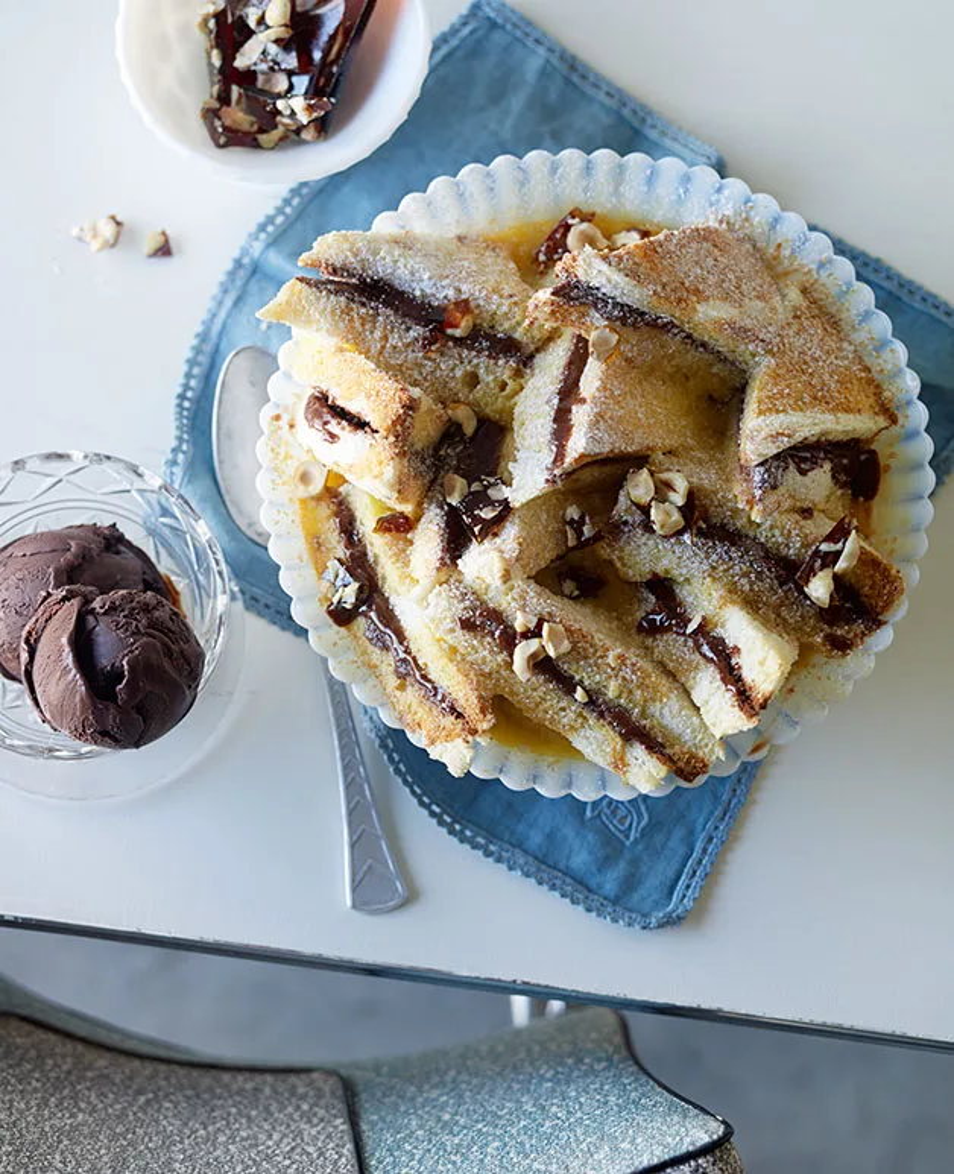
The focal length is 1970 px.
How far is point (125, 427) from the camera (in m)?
0.772
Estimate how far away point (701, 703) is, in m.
0.684
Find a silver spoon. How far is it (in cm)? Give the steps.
Location: (245, 501)
Edges: (222, 365), (386, 912)
Span in pixels = sqrt((386 - 222)^2 + (912 - 365)^2) = 571 px
Real span ≈ 21.9 cm
Depth = focal length * real span / span in pixels = 1970 * 21.9 / 571 = 75.6 cm
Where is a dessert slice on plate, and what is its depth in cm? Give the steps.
Location: (739, 331)
Edges: (584, 249), (890, 426)
Span in pixels = sqrt((890 - 584)^2 + (426 - 249)^2) = 354 px
Real span ≈ 12.1 cm
Depth = focal length * real span / span in pixels = 1970 * 12.1 / 354 = 67.3 cm
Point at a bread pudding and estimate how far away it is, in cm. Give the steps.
Location: (585, 482)
Edges: (262, 313), (895, 609)
Span in pixels = sqrt((895 - 262)^2 + (609 - 313)^2) = 699 px
Real span ≈ 24.2 cm
Depth = focal length * real span / span in pixels = 1970 * 24.2 / 699 = 68.2 cm
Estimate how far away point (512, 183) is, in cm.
72.3
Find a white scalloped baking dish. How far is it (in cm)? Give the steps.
Location: (669, 210)
Edges: (559, 793), (678, 160)
Span in pixels = sqrt((678 - 559)^2 + (793 - 160)^2) = 644 px
Real span ≈ 23.4 cm
Depth = focal length * real span / span in pixels = 1970 * 23.4 / 644 = 71.6 cm
